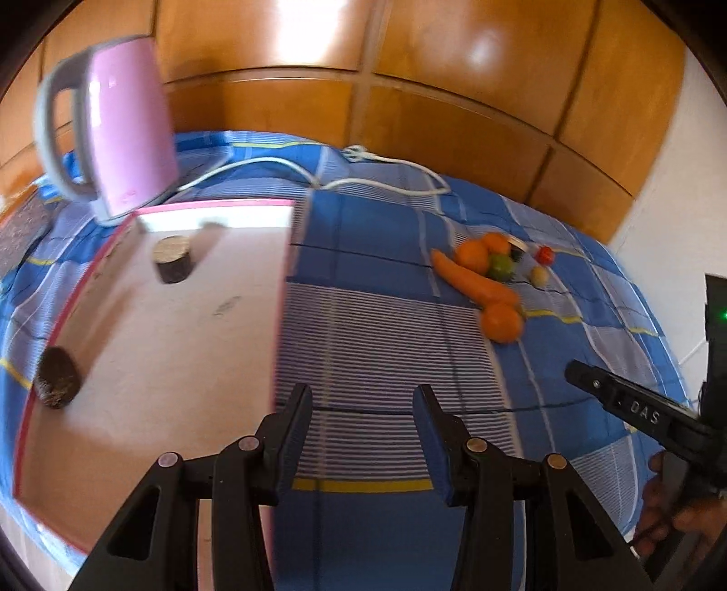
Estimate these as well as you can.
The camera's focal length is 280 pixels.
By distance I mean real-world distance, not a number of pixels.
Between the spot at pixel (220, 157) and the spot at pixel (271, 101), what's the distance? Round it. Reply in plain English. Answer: Straight line: 13 cm.
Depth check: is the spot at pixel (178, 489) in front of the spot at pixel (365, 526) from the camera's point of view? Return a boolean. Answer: true
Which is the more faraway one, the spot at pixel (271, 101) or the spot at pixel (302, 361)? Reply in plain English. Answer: That would be the spot at pixel (271, 101).
